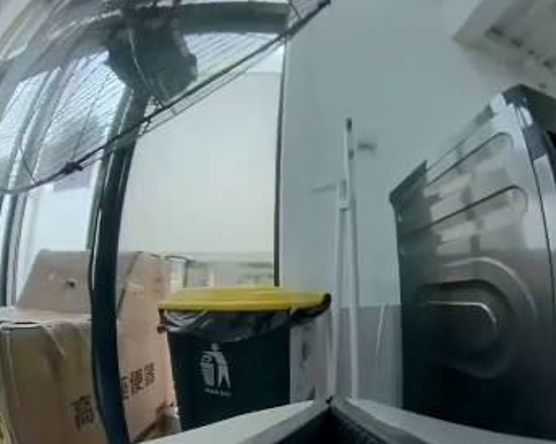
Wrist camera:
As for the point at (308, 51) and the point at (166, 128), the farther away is the point at (166, 128).
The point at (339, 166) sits 1031 millimeters from the camera.
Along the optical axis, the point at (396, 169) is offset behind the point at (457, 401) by 729 millimeters.
